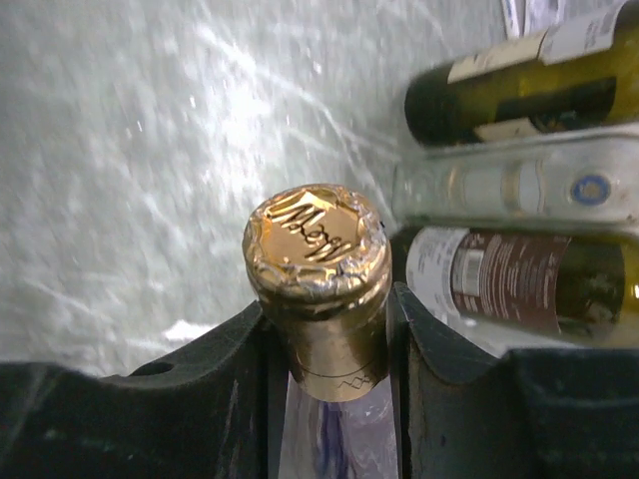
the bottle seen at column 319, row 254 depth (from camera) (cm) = 9
